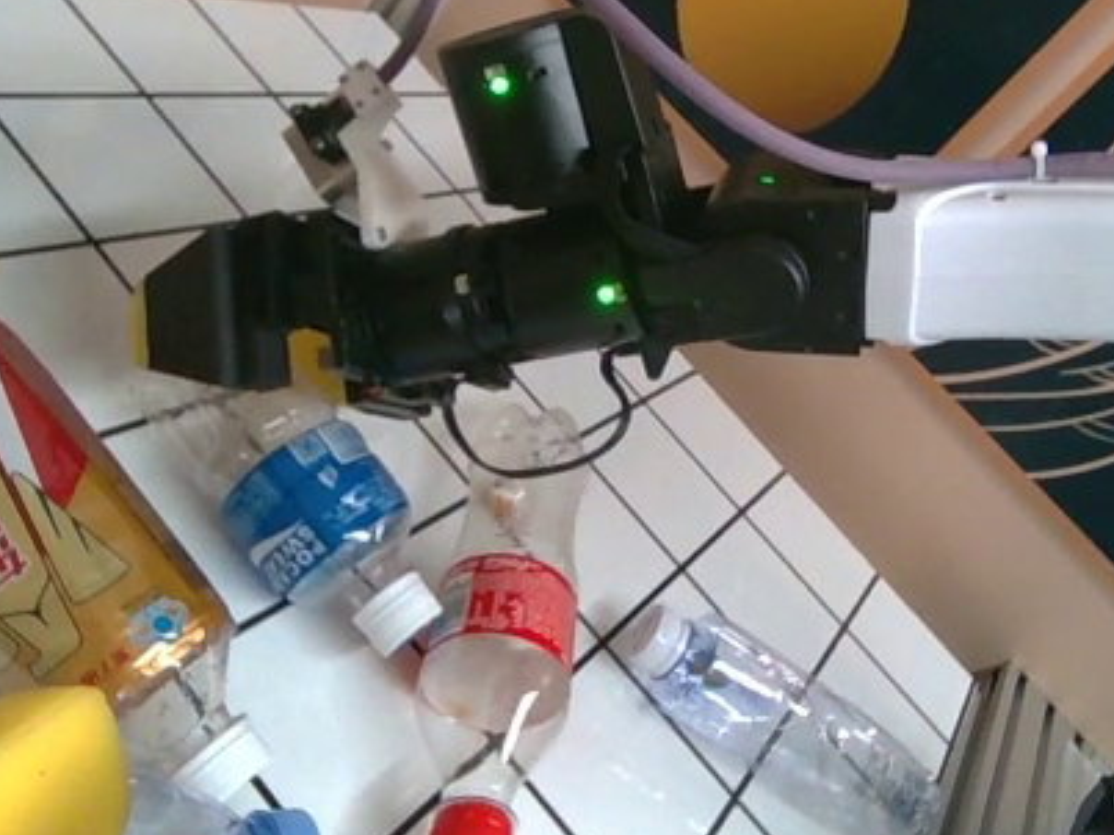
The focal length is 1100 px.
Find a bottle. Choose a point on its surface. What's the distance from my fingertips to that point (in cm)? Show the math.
Where the fingertips would meet: at (660, 744), depth ≈ 9.4 cm
Bottle: at (714, 678), depth ≈ 52.8 cm
Ahead = object depth - fingertip depth = 52.8 - 9.4 = 43.4 cm
Right of the fingertips ≈ 3.3 cm
Down from the fingertips ≈ 12.6 cm
Total distance = √(ahead² + right² + down²) = √(43.4² + 3.3² + 12.6²) = 45.3 cm
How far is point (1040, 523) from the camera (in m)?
0.81
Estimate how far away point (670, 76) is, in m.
0.39
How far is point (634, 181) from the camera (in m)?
0.38
